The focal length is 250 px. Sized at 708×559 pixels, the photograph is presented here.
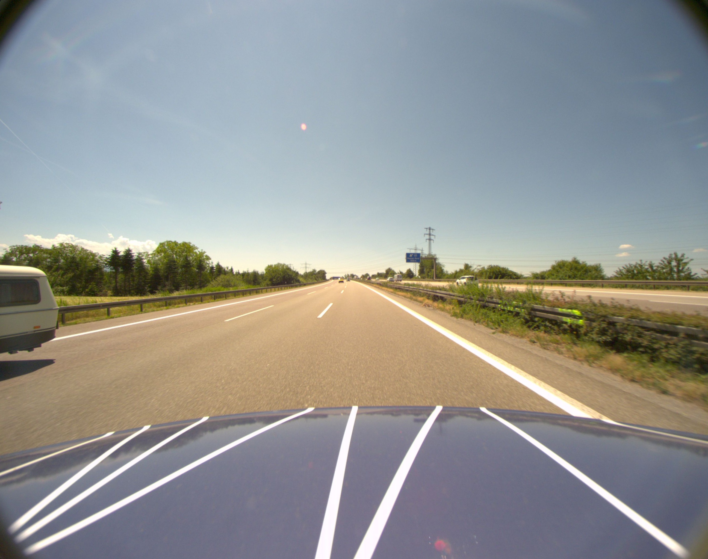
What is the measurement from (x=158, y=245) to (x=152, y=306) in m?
46.0

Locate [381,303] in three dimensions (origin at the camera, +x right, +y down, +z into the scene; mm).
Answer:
(1685, 1323, 15844)

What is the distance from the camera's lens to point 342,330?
8037mm

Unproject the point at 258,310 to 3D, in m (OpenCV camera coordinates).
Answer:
(-5.55, 1.64, 14.27)

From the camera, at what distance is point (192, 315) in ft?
42.7

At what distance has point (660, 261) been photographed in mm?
21475

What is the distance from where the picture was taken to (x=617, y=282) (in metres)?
21.9

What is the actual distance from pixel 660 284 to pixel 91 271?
79620 millimetres

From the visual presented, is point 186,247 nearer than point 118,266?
No

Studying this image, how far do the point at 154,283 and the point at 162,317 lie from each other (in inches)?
1793

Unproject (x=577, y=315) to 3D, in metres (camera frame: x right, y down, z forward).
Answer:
(4.81, 0.73, 5.38)

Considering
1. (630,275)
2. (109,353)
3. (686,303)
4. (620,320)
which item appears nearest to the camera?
(620,320)

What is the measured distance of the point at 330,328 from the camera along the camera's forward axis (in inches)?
331

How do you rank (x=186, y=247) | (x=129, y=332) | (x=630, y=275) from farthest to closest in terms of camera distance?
(x=186, y=247), (x=630, y=275), (x=129, y=332)

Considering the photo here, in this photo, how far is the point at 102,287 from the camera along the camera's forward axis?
5004 cm

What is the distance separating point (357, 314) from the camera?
37.8ft

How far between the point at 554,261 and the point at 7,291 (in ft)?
147

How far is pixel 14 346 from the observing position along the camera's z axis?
4.77 m

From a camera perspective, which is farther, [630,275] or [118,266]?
[118,266]

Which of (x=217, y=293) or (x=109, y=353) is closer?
(x=109, y=353)

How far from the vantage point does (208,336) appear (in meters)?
7.95

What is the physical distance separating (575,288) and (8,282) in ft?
109

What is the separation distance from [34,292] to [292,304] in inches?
476
